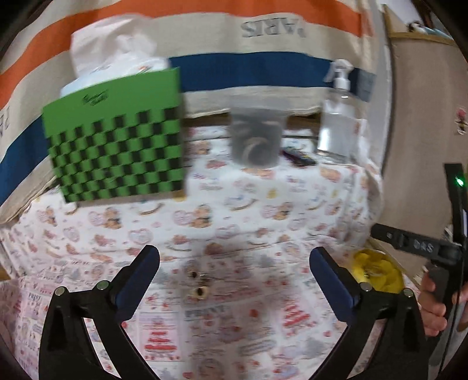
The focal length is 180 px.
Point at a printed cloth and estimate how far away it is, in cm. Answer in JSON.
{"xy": [244, 227], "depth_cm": 27.7}
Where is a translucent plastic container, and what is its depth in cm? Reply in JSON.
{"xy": [259, 122], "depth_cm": 22.3}
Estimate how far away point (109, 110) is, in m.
0.131
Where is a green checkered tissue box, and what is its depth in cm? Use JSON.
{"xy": [113, 135], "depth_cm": 14.4}
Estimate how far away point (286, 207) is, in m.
0.280
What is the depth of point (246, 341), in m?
0.159
